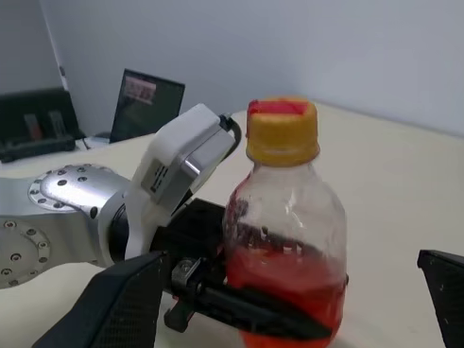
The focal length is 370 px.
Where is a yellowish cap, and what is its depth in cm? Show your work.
Position in the image: (282, 123)
Opposite edges: (247, 132), (317, 132)
Span in pixels = 317 - 247 = 70 px
Actual span ~ 3.0 cm
Distance = focal length * actual span / span in pixels = 370 * 3.0 / 70 = 15.9 cm
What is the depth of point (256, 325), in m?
0.188
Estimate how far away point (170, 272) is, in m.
0.206
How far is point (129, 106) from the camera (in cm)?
90.0
